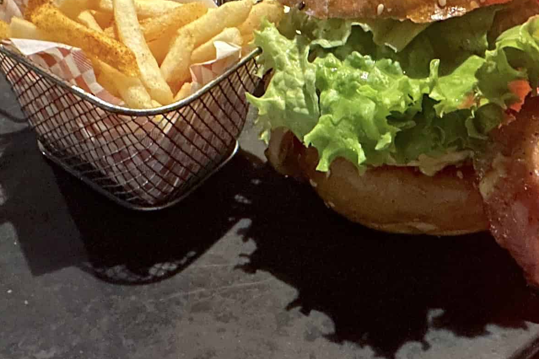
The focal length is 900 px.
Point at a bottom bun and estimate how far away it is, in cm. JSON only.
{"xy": [385, 192], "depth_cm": 32.2}
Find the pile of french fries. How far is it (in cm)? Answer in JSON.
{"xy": [127, 24], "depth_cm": 32.4}
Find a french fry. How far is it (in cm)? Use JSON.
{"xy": [138, 43], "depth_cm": 32.2}
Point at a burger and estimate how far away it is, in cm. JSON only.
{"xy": [449, 66], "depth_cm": 31.2}
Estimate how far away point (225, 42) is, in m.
0.331
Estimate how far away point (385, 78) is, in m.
0.306
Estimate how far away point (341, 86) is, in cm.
30.7
